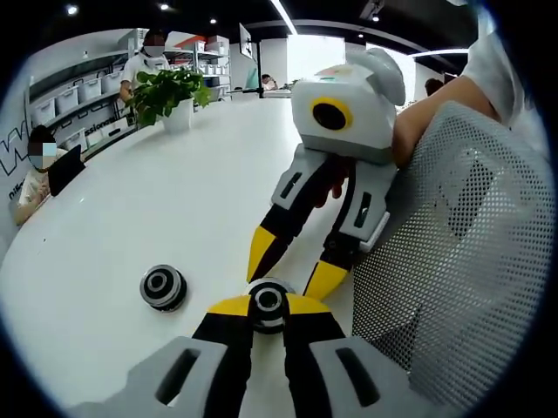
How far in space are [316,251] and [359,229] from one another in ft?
0.23

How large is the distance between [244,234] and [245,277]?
0.176ft

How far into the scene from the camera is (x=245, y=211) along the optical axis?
0.23 m

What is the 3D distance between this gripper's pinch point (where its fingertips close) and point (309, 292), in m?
0.02

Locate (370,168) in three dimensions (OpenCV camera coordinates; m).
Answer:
(0.070, -0.032, 0.122)

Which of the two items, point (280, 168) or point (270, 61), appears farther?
point (270, 61)

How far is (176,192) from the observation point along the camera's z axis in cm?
26.9

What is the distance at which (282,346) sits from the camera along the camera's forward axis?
0.359 feet

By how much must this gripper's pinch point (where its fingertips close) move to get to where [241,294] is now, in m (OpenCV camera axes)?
(-0.033, 0.011, 0.025)

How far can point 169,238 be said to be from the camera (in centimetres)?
19.2

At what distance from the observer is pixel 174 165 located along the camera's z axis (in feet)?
1.17

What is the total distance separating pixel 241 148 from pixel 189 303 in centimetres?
35.4

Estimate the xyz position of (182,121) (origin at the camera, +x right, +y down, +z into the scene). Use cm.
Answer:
(-38.0, -36.8, 61.6)

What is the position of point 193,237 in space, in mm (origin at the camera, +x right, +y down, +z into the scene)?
(-93, 29, 194)

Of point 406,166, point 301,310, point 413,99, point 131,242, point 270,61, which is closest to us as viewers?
point 301,310

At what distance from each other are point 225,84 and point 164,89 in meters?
4.19

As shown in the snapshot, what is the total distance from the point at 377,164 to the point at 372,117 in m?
0.04

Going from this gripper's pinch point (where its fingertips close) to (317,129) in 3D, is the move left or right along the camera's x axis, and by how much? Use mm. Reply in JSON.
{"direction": "right", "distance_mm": 24}

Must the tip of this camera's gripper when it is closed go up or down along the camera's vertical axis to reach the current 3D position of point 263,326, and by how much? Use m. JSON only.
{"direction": "down", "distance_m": 0.022}

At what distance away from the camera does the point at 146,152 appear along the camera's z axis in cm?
46.1

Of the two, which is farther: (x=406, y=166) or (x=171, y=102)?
(x=171, y=102)

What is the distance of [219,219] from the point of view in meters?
0.22

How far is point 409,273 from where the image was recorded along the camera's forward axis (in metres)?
0.12

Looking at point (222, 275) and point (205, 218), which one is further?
point (205, 218)

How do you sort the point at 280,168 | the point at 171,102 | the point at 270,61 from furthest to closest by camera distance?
the point at 270,61 → the point at 171,102 → the point at 280,168

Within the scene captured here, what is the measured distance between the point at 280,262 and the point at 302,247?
0.03 m

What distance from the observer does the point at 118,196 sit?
0.881 feet
